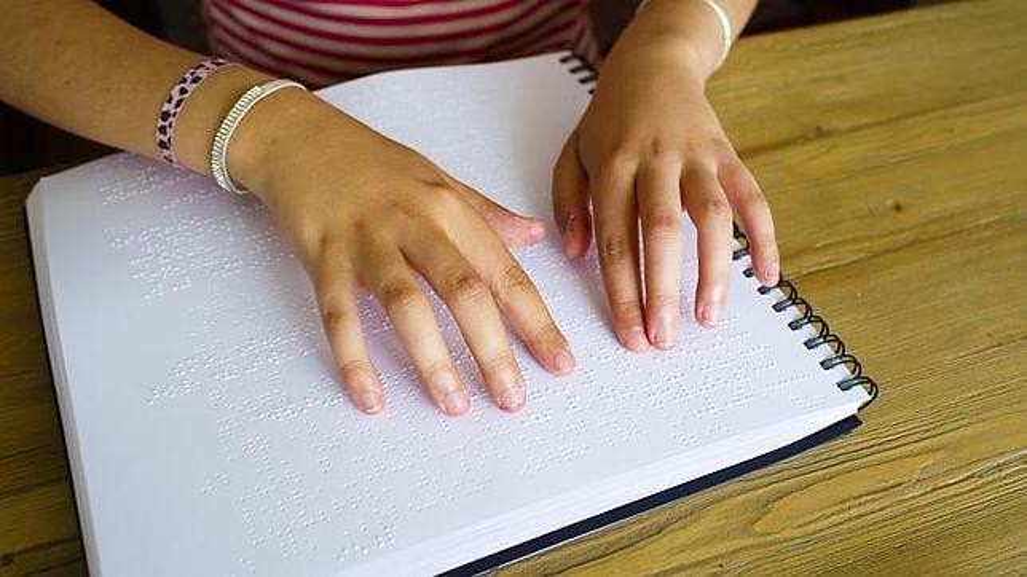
i need the depth for the black spiral wire located at (783, 284)
Use mm. Roughly is fine. Answer: Depth: 926 mm.
